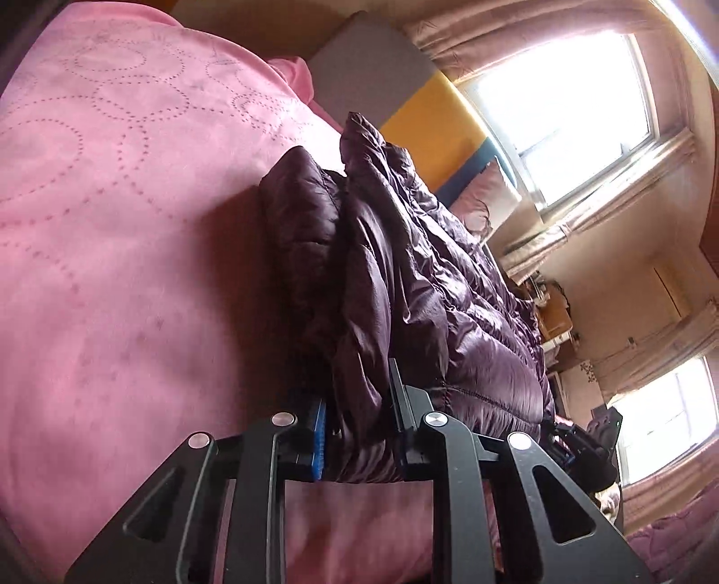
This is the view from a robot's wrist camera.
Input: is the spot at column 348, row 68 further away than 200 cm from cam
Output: No.
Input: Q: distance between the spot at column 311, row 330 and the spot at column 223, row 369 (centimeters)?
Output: ~4.4 cm
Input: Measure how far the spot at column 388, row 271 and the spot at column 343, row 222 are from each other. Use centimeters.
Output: The distance is about 3.6 cm.
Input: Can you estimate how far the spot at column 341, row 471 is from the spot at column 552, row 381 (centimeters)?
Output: ~309.8 cm
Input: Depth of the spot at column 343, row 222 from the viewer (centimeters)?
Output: I'd say 14.3 cm.
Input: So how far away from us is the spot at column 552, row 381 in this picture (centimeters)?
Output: About 230.2 cm from the camera.
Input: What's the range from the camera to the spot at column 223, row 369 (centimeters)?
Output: 10.6 cm, roughly.
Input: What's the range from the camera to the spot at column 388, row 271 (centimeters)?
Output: About 14.0 cm from the camera.
